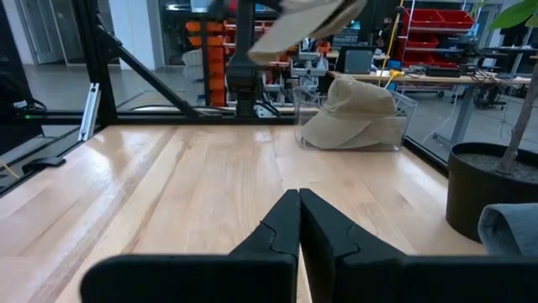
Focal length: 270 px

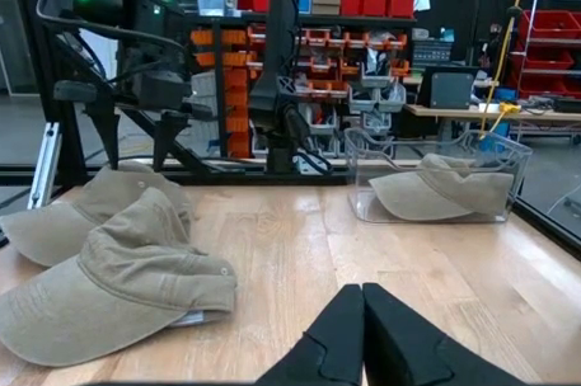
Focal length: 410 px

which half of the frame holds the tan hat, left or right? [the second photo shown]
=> left
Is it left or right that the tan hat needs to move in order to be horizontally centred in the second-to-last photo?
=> left
